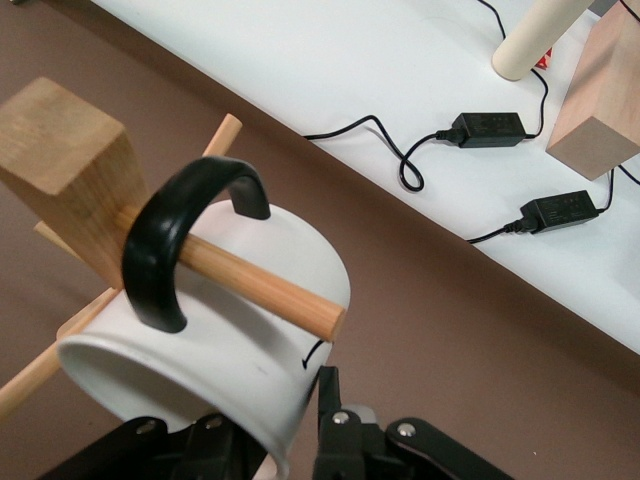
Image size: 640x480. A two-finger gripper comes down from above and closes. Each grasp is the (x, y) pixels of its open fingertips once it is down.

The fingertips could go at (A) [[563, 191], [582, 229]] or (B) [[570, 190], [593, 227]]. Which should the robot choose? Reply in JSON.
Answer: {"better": "A", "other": "off_balance"}

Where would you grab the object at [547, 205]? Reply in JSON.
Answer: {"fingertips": [[543, 194], [562, 234]]}

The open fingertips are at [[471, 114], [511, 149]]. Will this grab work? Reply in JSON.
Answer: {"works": true}

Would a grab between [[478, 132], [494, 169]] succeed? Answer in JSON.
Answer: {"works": false, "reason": "finger_hits_object"}

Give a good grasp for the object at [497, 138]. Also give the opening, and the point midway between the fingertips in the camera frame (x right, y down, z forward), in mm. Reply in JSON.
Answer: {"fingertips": [[481, 109], [491, 155]], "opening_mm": 89, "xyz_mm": [255, -176, 603]}

